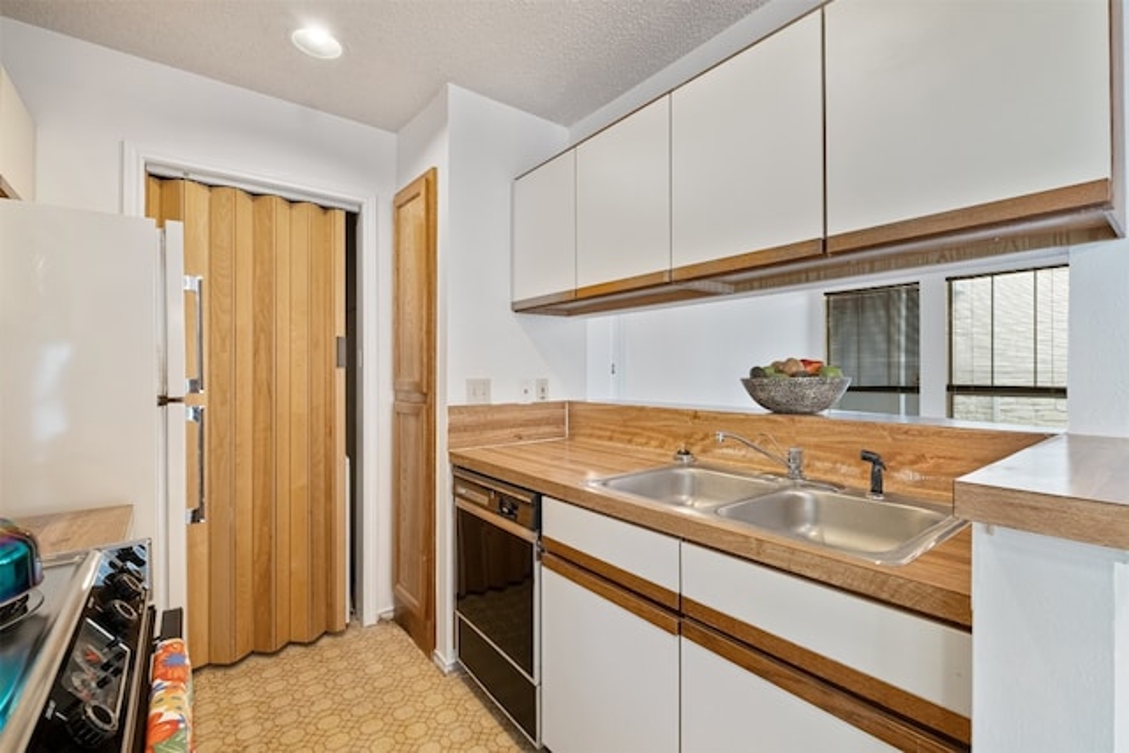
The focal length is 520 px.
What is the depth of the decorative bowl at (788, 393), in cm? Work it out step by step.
Edges: (742, 386), (849, 386)
Physical size ≈ 33.1 cm
Size in the image = 849 − 742 = 107 px
Depth = focal length × physical size ÷ size in the image = 520 × 33.1 ÷ 107 = 160.9 cm
